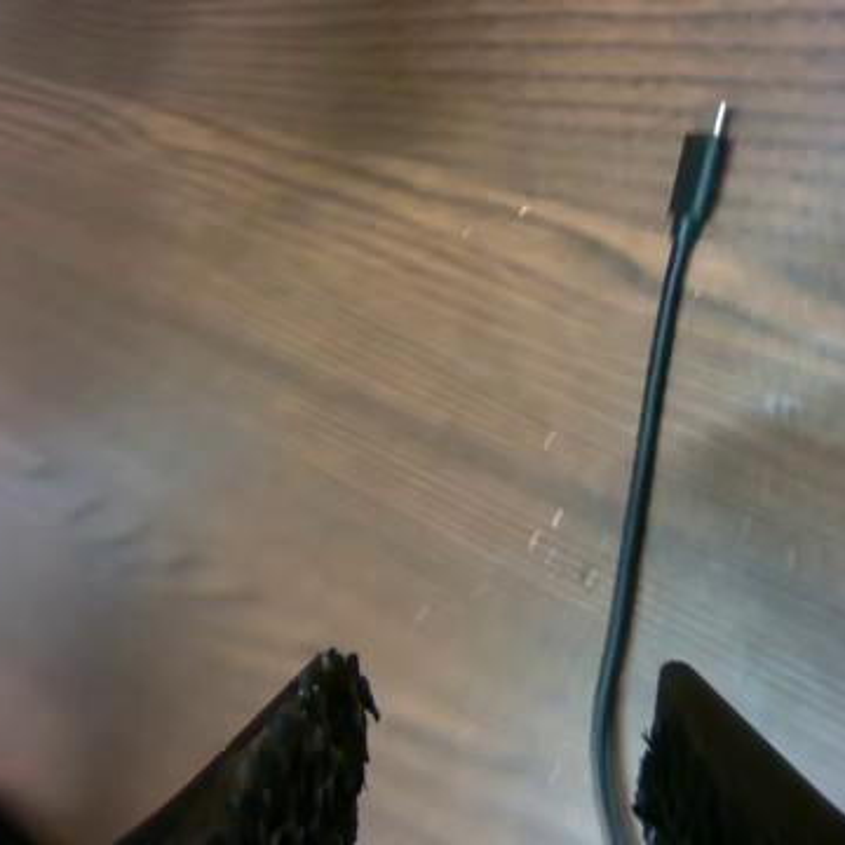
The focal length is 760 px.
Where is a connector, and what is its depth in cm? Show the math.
Position in the image: (705, 144)
Opposite edges: (687, 226), (712, 119)
Span in pixels = √((712 − 687)² + (226 − 119)²) = 110 px
Physical span ≈ 2.7 cm
Distance from the camera = focal length × physical span ÷ span in pixels = 760 × 2.7 ÷ 110 = 18.7 cm
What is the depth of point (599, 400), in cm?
20.9
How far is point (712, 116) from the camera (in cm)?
18.6
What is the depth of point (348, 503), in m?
0.26
